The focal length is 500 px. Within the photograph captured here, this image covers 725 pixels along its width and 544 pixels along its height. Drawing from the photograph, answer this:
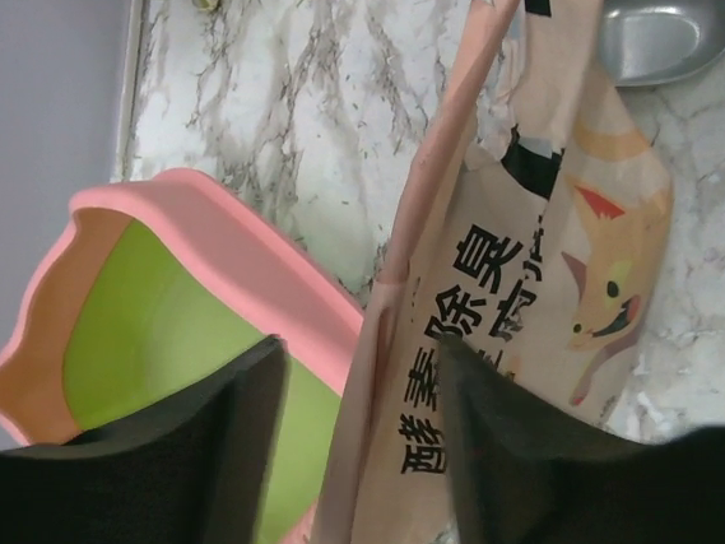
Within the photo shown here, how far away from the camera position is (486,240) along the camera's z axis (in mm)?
188

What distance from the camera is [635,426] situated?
1.069ft

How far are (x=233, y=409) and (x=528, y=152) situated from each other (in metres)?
0.158

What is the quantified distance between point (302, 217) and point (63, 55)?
1.046 ft

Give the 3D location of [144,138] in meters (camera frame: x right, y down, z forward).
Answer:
(-0.239, -0.147, 0.560)

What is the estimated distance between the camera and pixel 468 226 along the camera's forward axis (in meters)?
0.184

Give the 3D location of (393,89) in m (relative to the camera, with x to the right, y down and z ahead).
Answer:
(0.026, -0.152, 0.419)

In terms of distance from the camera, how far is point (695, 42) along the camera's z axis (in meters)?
0.318

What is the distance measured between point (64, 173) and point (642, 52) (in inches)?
21.89

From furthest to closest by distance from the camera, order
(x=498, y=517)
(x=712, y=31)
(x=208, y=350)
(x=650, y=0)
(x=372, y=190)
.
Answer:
(x=208, y=350) > (x=372, y=190) > (x=650, y=0) > (x=712, y=31) > (x=498, y=517)

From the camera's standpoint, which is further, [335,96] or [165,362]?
[165,362]

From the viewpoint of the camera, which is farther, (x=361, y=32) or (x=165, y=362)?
(x=165, y=362)

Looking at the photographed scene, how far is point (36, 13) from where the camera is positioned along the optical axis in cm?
50.5

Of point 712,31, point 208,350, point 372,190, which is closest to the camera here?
point 712,31

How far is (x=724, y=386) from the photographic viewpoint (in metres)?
0.303

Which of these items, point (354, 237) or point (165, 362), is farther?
point (165, 362)

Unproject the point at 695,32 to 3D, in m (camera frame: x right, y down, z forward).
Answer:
(0.218, -0.157, 0.318)

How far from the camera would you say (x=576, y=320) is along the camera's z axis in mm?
227

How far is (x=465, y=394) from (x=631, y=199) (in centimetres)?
18.3

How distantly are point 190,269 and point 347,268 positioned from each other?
0.487 feet

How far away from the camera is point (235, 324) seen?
481 millimetres

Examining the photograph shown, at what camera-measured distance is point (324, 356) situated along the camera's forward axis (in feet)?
1.015

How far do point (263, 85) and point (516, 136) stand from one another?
13.68 inches
